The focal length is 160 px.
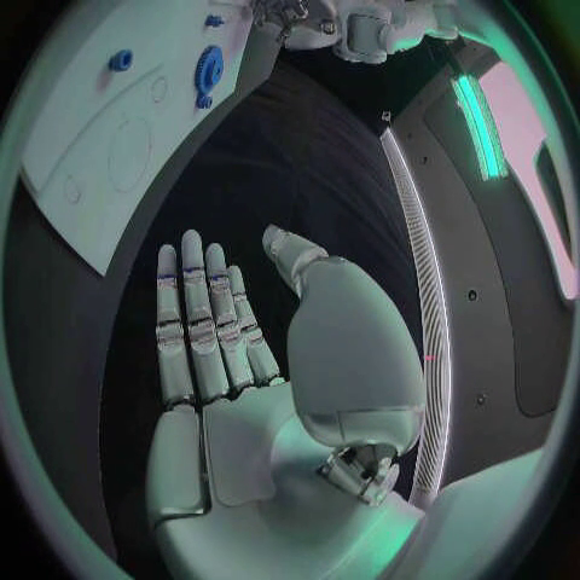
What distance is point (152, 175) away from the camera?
0.485ft

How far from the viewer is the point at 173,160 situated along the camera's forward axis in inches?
7.15

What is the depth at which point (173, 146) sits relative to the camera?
0.540 ft

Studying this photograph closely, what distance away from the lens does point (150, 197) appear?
162 millimetres
